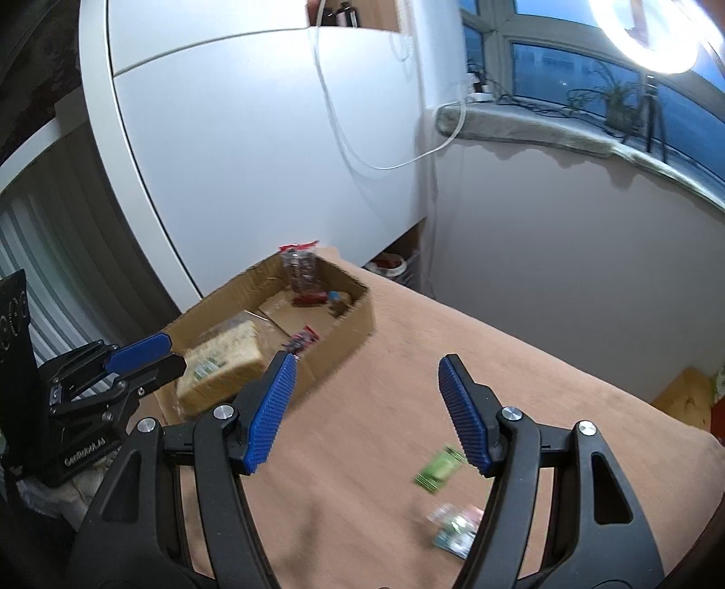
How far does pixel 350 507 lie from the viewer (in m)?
0.184

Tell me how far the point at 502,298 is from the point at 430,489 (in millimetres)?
680

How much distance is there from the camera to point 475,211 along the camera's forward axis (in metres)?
0.670

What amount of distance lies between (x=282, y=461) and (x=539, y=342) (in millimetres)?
801

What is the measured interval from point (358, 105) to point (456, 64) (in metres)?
0.461

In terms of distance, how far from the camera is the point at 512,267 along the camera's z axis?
679 millimetres

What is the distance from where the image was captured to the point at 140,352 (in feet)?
0.490

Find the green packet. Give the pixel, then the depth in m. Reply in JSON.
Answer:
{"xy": [437, 468], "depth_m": 0.200}

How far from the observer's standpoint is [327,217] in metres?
0.513

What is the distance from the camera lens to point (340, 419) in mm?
253

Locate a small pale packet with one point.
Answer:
[455, 528]

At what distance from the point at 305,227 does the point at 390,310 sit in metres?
0.231

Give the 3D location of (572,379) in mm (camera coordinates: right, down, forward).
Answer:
(230, 104, 233)

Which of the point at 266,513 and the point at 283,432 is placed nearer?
the point at 266,513

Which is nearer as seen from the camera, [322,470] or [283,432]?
[322,470]

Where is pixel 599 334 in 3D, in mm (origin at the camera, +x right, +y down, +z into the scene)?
(641, 132, 553)

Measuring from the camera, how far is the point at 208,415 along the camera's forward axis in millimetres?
68

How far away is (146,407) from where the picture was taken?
0.263m

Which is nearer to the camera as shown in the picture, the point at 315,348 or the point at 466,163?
the point at 315,348
